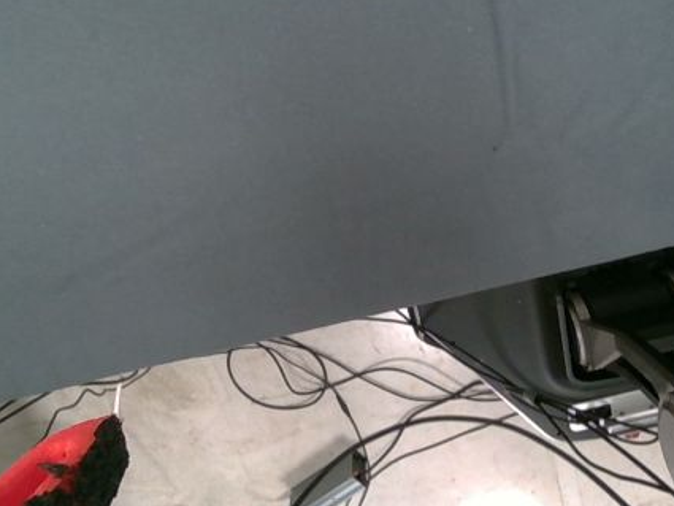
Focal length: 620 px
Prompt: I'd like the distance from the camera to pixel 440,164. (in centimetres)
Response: 27.8

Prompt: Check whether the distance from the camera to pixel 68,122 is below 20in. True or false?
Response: True.

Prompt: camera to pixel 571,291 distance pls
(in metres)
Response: 0.935

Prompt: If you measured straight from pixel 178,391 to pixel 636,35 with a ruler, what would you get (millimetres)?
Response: 1357

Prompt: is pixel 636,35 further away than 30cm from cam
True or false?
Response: False.

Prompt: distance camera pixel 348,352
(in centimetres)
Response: 139.5

